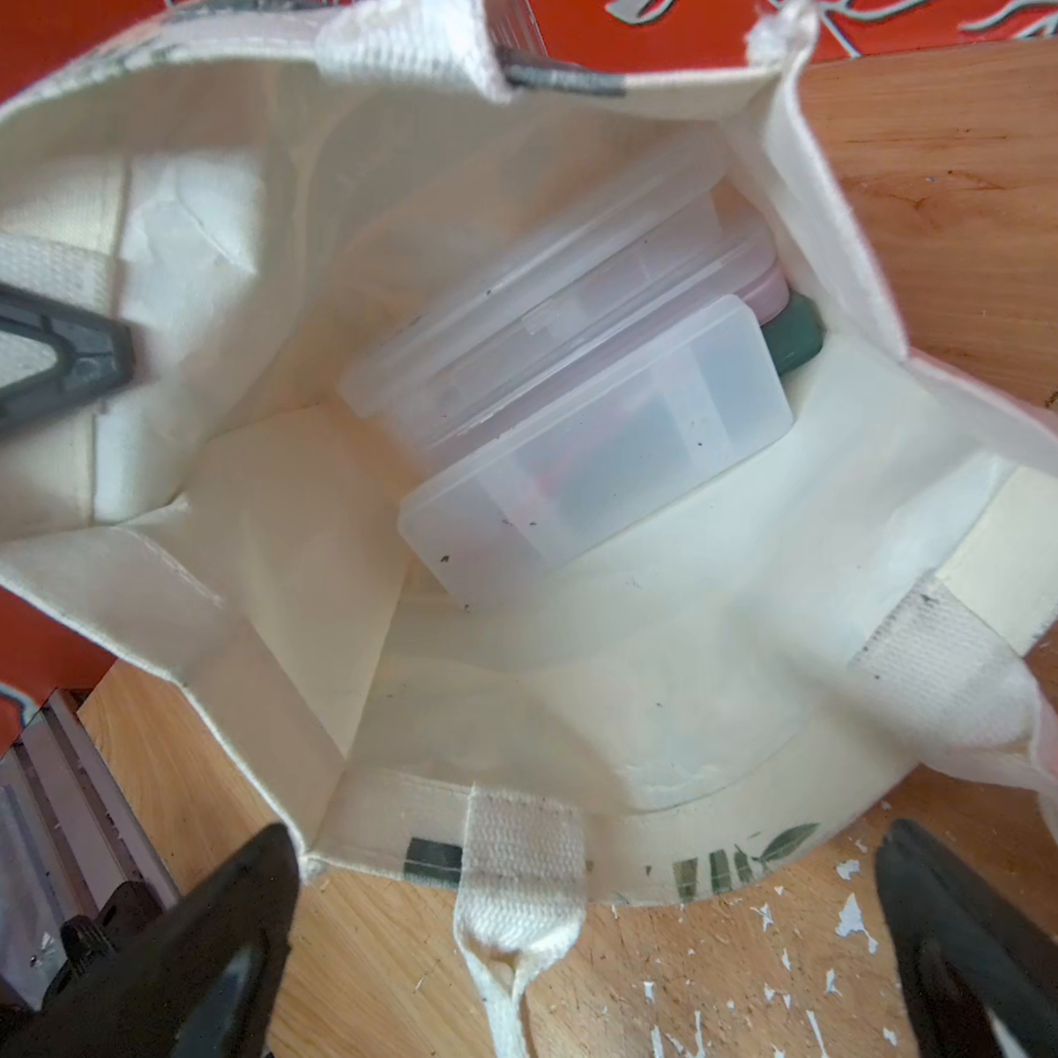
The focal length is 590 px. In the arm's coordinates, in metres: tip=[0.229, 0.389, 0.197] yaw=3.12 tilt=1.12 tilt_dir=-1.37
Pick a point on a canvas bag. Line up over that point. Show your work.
Canvas bag: at (253, 178)
Spot straight below the gripper: (780, 915)
Gap right in the picture ≈ -0.078 m
Gap up in the picture ≈ 0.150 m
Picture right, in the arm's axes = (cos(yaw), sin(yaw)) = (cos(3.12), sin(3.12)) = (-1.000, 0.022)
Picture up, in the arm's axes = (-sin(yaw), cos(yaw)) = (-0.022, -1.000)
Move = gap right × picture right + gap up × picture up = -0.078 × (-1.000, 0.022) + 0.150 × (-0.022, -1.000) = (0.075, -0.152) m
New position = tip + move = (0.229, 0.389) + (0.075, -0.152) = (0.304, 0.237) m
Distance to move = √(0.075² + (-0.152)²) = 0.169 m
Lined up already (within 0.02 m)? 0.169 ≥ 0.02, so no
